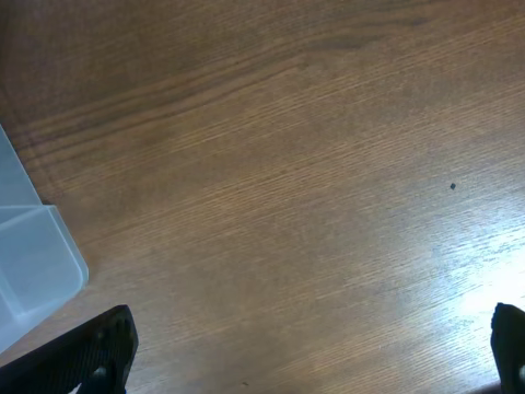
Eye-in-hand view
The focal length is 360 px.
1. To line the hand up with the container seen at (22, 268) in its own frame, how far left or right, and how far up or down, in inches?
9.2 in left, 4.1 in down
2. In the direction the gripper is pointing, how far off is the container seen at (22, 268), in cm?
about 16.5 cm
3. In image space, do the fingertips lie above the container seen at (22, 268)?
no
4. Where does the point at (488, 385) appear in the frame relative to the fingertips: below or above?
below
